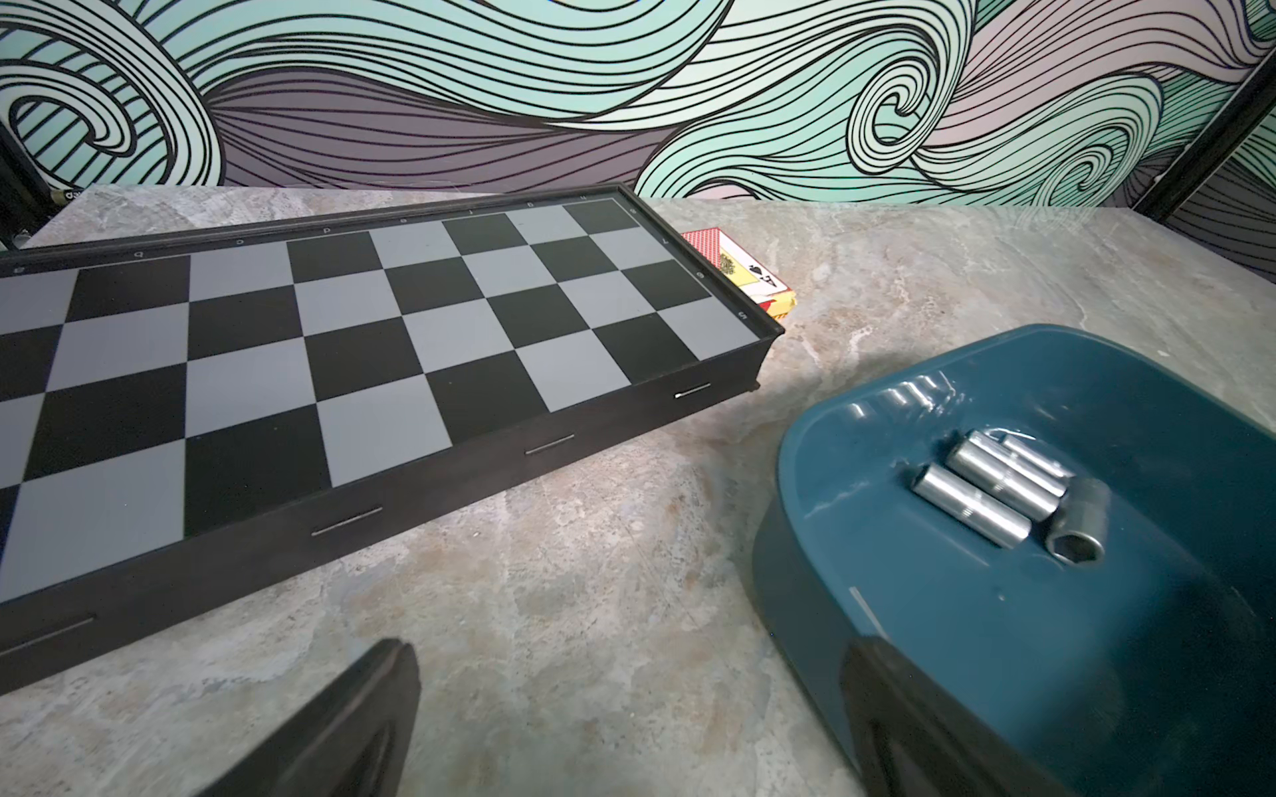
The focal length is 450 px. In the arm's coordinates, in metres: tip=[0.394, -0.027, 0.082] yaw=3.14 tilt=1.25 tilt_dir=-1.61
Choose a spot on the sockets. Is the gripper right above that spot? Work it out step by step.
Sockets: at (1001, 490)
Going straight down, the gripper lands at: (606, 738)
Error right in the picture ≈ 0.204 m
Error up in the picture ≈ 0.103 m
Picture right, in the arm's axes = (cos(yaw), sin(yaw)) = (cos(3.14), sin(3.14)) = (-1.000, 0.002)
Picture up, in the arm's axes = (-sin(yaw), cos(yaw)) = (-0.002, -1.000)
Move = error right × picture right + error up × picture up = 0.204 × (-1.000, 0.002) + 0.103 × (-0.002, -1.000) = (-0.204, -0.103) m
Goal = tip + move = (0.394, -0.027) + (-0.204, -0.103) = (0.190, -0.130) m
Distance to move = √((-0.204)² + (-0.103)²) = 0.229 m
Lined up (within 0.02 m)? 0.229 ≥ 0.02, so no
